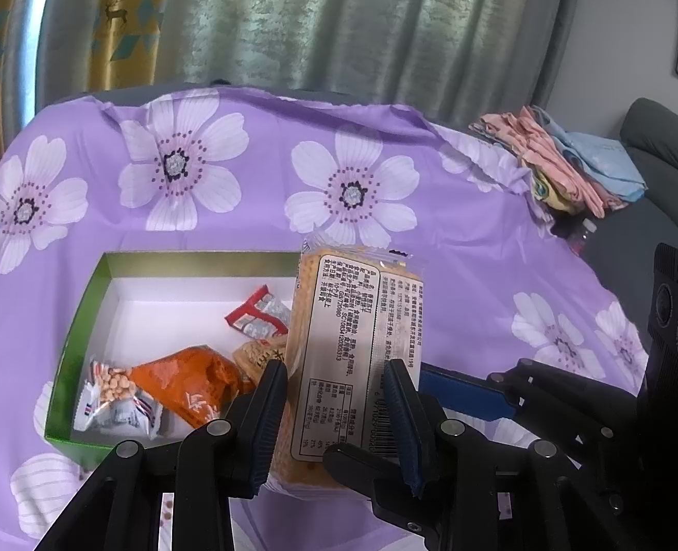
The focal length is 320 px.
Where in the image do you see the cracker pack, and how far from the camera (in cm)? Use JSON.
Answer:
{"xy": [340, 345], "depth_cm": 12.2}

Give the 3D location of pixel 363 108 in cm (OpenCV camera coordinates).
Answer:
(4.0, -27.2, 46.4)

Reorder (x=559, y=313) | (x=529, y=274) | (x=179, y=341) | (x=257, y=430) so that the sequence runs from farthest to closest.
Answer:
(x=529, y=274)
(x=559, y=313)
(x=179, y=341)
(x=257, y=430)

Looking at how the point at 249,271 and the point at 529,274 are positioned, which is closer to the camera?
the point at 249,271

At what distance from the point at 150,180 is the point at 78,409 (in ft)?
1.176

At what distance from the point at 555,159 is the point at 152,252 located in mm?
800

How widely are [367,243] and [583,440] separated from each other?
43.1 centimetres

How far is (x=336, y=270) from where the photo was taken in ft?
0.442

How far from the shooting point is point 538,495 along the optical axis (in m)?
0.048

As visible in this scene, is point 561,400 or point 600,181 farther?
point 600,181

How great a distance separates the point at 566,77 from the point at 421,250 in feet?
4.289

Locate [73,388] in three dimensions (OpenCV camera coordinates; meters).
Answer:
(-0.209, 0.086, 0.173)

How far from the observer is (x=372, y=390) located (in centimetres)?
12.0

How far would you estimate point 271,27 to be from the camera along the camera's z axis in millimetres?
675

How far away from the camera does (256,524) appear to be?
0.175m

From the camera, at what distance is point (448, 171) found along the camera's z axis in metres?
0.557

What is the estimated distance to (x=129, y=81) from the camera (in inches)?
23.63

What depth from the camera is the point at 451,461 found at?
68mm
